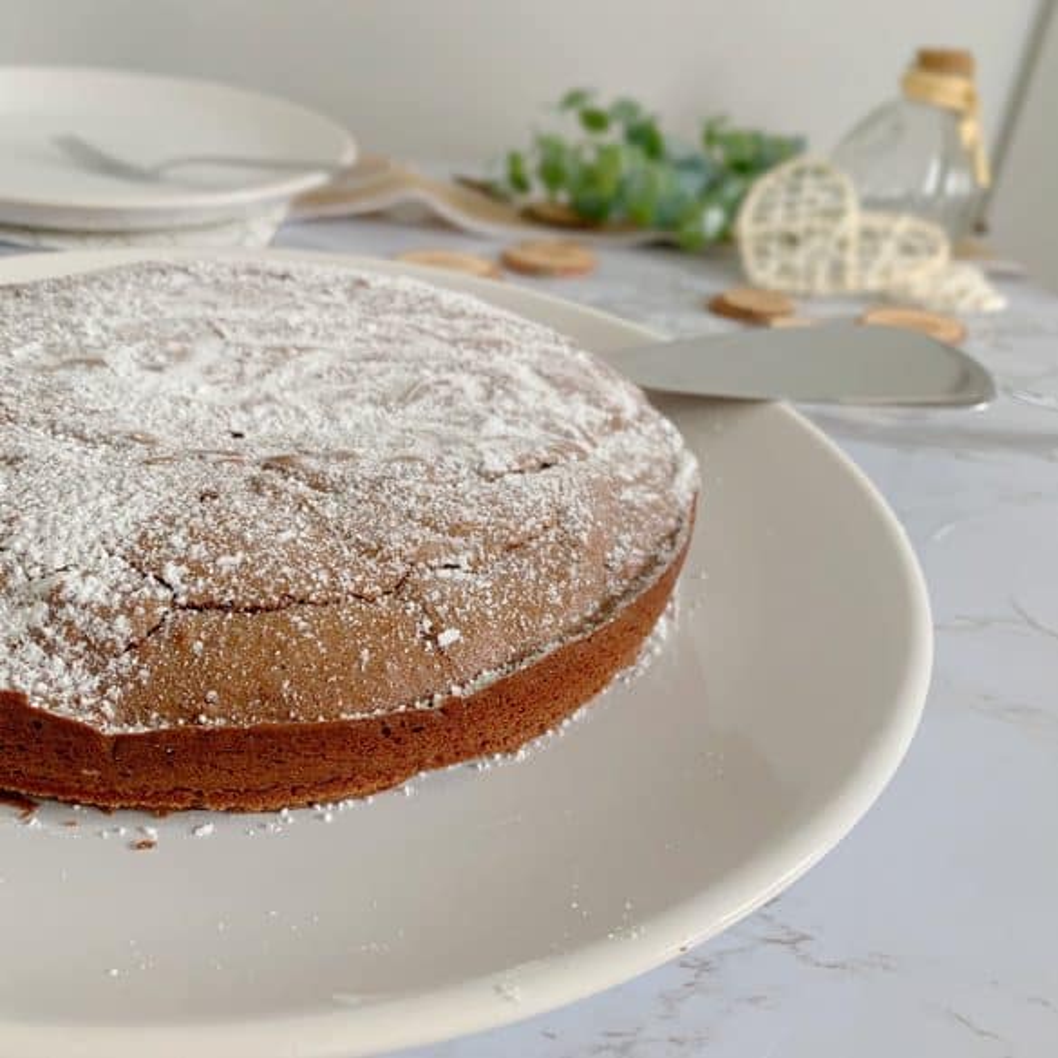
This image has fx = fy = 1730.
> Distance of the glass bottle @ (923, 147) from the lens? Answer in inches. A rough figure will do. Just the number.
39
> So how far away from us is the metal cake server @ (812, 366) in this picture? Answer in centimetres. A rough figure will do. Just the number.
70
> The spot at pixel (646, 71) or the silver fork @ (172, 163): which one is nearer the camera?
silver fork @ (172, 163)
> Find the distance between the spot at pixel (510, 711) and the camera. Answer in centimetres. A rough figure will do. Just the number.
55
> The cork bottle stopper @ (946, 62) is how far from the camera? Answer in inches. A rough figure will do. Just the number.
37
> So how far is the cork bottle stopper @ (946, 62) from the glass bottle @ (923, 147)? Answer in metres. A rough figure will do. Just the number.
0.06
